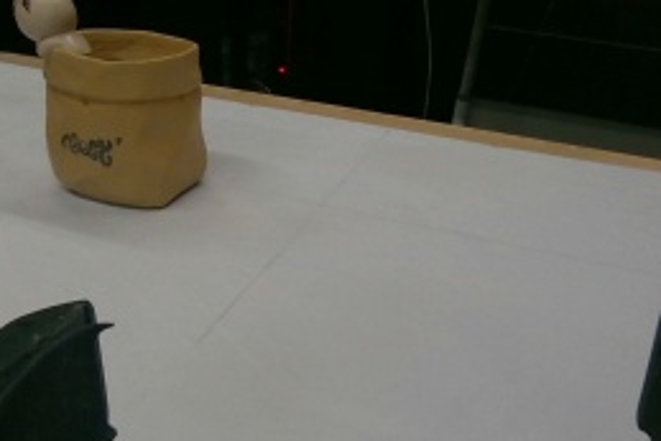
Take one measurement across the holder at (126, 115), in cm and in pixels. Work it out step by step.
True size ≈ 7.7 cm
Opposite edges: (48, 107), (200, 97)
Size in the image = √((200 - 48)² + (107 - 97)²) = 152 px
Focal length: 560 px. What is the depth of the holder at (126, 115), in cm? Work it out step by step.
Depth = focal length × true size / size in the image = 560 × 7.7 / 152 = 28.4 cm
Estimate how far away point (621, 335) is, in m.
0.229
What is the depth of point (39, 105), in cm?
43.2
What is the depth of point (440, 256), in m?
0.274
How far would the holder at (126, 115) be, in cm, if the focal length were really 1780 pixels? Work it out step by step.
Depth = focal length × true size / size in the image = 1780 × 7.7 / 152 = 90.2 cm
